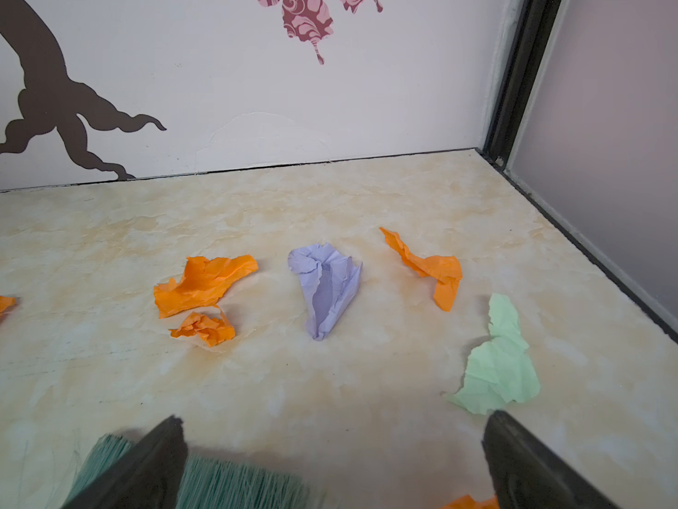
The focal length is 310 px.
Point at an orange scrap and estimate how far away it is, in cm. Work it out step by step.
Position in the image: (206, 279)
Opposite edges: (153, 293), (258, 267)
Size in the image = √((258 - 153)² + (293 - 267)²) = 108 px
Real size ≈ 8.5 cm
Distance = focal length × real size / size in the image = 310 × 8.5 / 108 = 24.4 cm
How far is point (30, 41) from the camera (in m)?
0.366
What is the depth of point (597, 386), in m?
0.194
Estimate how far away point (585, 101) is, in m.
0.345
